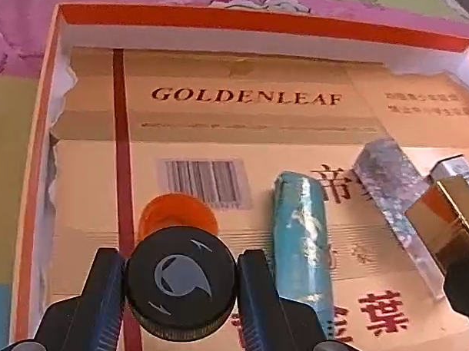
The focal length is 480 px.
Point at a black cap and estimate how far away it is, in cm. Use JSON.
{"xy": [182, 273], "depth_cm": 11.7}
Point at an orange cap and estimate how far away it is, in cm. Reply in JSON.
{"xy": [174, 208], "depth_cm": 18.4}
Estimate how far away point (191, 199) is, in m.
0.188
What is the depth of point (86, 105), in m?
0.241
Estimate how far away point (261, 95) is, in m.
0.269
